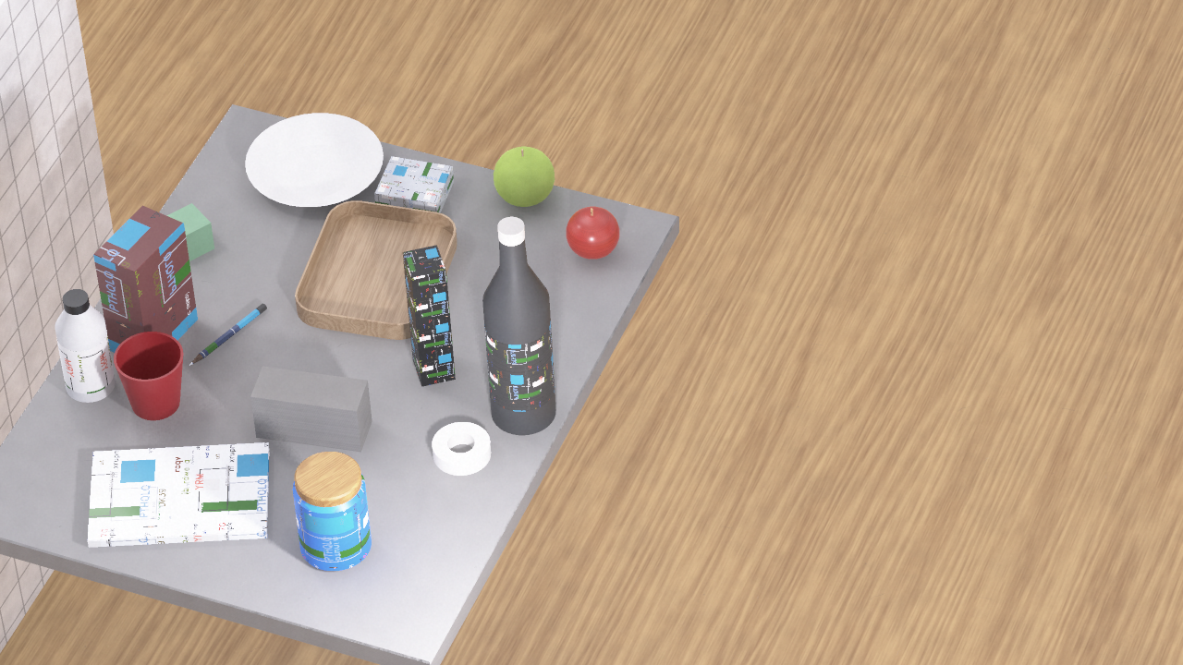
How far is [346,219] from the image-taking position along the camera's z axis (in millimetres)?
5112

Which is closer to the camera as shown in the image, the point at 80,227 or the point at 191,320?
the point at 191,320

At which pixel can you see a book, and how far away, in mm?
(178, 495), 4787 mm

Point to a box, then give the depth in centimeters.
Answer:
(146, 278), 486.0 centimeters

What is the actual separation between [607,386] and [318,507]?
4.164 feet

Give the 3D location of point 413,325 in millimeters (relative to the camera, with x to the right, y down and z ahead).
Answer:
(-207, -8, 4860)

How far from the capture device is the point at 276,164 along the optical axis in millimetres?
5183

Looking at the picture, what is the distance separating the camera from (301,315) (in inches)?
196.32

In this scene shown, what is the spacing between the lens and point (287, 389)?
4820 millimetres

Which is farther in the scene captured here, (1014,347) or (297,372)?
(1014,347)

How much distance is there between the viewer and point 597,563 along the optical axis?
5.624 m

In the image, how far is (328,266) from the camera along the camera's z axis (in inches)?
199.02

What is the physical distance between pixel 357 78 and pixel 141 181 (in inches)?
14.91

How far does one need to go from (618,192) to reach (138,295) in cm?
140.6

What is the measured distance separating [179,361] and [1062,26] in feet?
6.545

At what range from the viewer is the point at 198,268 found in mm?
5065

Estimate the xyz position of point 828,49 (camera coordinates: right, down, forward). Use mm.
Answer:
(360, -430, 6342)

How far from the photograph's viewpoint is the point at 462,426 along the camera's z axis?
4837mm

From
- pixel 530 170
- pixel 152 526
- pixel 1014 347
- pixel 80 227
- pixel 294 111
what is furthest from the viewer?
pixel 294 111
